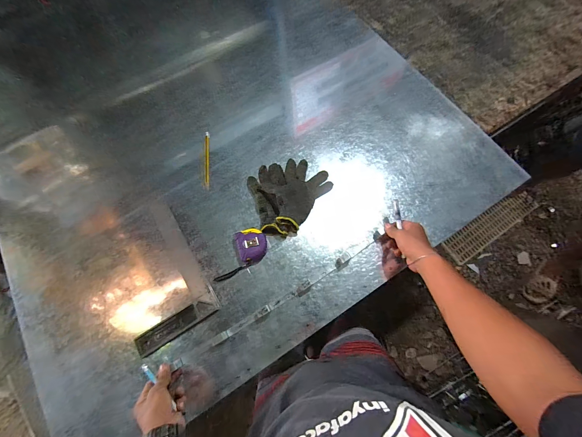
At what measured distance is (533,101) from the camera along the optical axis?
2.361 feet

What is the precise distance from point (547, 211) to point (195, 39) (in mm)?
2157

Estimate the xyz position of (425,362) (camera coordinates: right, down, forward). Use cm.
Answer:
(60.4, 64.9, 118.0)

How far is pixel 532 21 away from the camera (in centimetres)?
80.7

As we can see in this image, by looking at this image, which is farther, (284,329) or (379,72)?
(379,72)

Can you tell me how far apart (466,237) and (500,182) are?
0.845 m

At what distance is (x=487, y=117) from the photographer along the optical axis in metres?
0.716

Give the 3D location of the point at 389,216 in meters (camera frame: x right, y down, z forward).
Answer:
(0.241, -0.005, 0.638)

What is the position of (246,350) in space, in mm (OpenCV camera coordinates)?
(-95, 281, 560)

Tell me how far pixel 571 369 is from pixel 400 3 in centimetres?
107.4

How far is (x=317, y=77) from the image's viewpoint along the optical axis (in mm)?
783

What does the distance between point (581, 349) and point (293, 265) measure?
1.345m

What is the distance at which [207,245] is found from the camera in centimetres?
63.1

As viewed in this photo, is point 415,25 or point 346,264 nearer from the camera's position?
point 346,264

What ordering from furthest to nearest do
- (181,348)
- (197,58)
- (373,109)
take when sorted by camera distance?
1. (197,58)
2. (373,109)
3. (181,348)

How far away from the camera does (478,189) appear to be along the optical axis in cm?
65.1

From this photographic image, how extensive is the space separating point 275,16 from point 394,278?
1491 mm

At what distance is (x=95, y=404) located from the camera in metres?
0.538

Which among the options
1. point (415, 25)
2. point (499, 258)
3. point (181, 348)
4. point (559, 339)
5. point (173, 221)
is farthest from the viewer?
point (499, 258)

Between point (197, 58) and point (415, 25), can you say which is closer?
point (415, 25)

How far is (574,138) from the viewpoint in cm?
142.5

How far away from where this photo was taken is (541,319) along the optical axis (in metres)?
1.212

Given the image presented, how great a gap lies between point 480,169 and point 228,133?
2.195 ft
